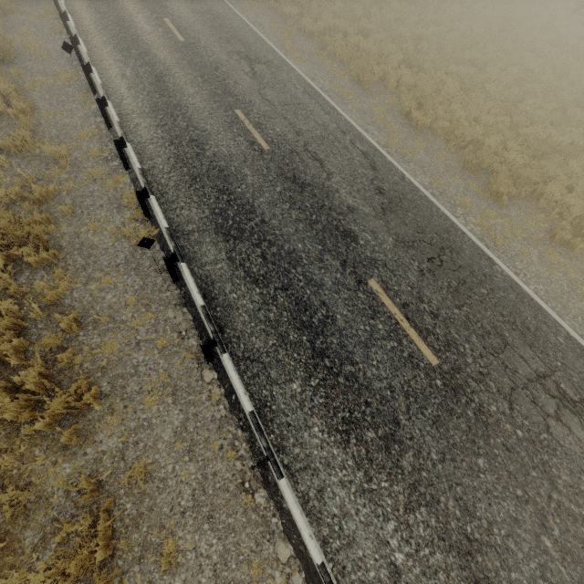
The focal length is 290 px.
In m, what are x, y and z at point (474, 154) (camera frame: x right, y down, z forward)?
(6.56, -4.95, 10.52)

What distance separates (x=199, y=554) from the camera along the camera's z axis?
4258 mm

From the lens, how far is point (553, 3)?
21078 mm

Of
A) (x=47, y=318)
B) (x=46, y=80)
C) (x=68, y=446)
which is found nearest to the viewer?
(x=68, y=446)

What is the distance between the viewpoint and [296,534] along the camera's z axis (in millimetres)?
4410

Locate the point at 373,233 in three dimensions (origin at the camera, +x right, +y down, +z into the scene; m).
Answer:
(2.11, -1.52, 7.53)

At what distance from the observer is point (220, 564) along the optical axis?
13.9 feet

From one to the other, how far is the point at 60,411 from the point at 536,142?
16157 mm

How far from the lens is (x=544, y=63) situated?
52.5 feet

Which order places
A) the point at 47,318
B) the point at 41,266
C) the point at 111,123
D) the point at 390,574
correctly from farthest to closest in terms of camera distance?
the point at 111,123
the point at 41,266
the point at 47,318
the point at 390,574

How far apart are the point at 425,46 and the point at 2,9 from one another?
18.3 metres

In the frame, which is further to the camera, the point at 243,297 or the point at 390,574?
the point at 243,297

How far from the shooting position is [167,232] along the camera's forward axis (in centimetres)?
590

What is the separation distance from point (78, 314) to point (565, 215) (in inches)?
539

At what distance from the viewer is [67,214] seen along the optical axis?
6965 millimetres

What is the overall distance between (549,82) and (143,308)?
68.7 feet

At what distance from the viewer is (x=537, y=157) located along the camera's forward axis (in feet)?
36.5

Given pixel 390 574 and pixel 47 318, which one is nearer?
pixel 390 574

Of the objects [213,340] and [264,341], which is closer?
[213,340]

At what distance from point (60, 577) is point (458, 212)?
1124cm

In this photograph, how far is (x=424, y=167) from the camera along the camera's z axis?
9.70m

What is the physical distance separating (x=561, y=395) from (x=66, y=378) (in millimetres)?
9521

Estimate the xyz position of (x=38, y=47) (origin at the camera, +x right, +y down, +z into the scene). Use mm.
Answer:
(-9255, -8921, 10672)
